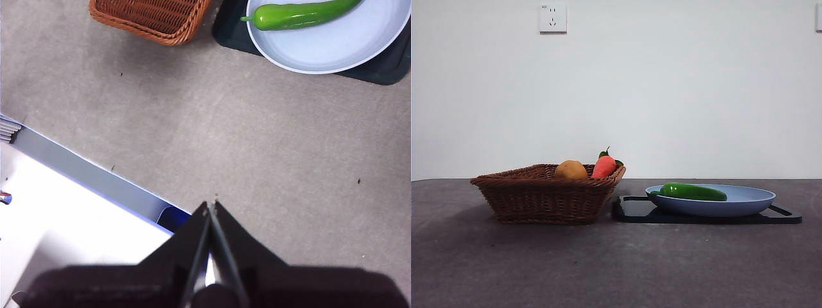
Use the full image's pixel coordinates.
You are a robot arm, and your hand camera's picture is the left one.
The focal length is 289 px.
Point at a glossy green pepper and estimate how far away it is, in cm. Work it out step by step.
Pixel: (300, 14)
Opposite edges: (241, 18), (346, 13)
Span in pixels = sqrt((346 - 241)^2 + (18 - 13)^2) = 105 px
Physical span ≈ 13.5 cm
Distance from the camera = focal length * physical span / span in pixels = 289 * 13.5 / 105 = 37.2 cm
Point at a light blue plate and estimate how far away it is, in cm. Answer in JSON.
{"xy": [334, 47], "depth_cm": 37.7}
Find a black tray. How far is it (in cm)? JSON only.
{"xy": [379, 68], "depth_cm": 35.8}
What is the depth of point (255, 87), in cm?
40.8
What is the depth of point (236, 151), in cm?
39.9
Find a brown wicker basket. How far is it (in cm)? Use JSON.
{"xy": [150, 19], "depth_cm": 47.8}
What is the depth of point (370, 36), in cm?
36.2
